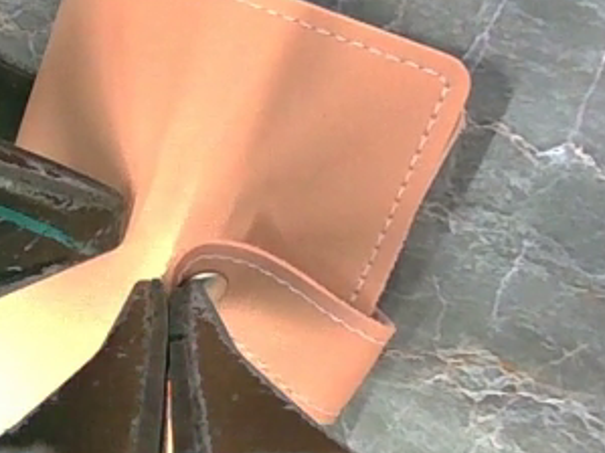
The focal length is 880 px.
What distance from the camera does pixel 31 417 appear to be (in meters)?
0.09

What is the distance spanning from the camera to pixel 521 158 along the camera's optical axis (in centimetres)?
15.2

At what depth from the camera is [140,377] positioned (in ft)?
0.32

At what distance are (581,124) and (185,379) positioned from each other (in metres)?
0.08

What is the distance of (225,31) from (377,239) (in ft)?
0.14

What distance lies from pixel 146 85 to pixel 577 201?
75mm

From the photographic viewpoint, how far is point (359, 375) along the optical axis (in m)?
0.16

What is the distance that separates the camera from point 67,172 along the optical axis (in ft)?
0.48

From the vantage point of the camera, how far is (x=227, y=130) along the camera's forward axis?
5.91 inches

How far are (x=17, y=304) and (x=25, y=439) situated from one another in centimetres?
10.0

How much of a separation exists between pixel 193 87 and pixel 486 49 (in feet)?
0.16

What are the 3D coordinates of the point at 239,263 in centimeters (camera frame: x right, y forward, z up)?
(-1.1, 15.2, -0.6)

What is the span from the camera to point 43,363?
17.5cm

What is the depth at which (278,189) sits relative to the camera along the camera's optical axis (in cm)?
15.1

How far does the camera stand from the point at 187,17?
0.15 metres

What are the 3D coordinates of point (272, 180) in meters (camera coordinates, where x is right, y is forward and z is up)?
(-0.006, 0.151, 0.008)

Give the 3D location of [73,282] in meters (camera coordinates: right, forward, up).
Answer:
(-0.045, 0.168, -0.011)
